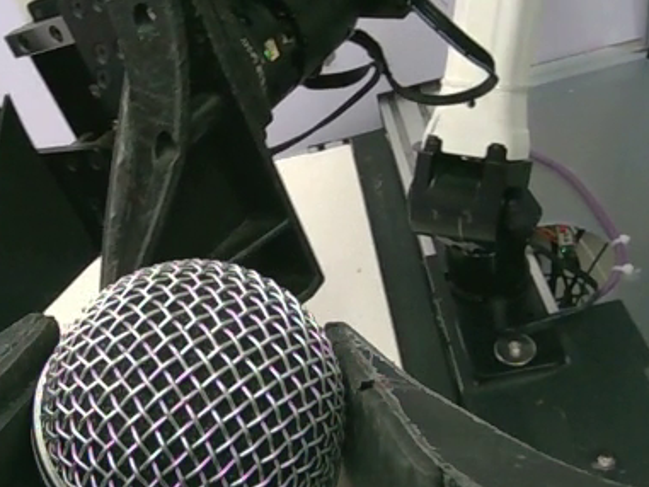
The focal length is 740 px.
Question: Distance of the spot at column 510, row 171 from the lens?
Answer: approx. 0.536 metres

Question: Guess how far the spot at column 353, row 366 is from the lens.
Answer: approx. 0.118 metres

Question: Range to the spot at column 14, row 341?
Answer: approx. 0.119 metres

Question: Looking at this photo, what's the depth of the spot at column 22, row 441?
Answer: approx. 0.108 metres

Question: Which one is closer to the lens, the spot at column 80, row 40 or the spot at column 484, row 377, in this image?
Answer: the spot at column 80, row 40

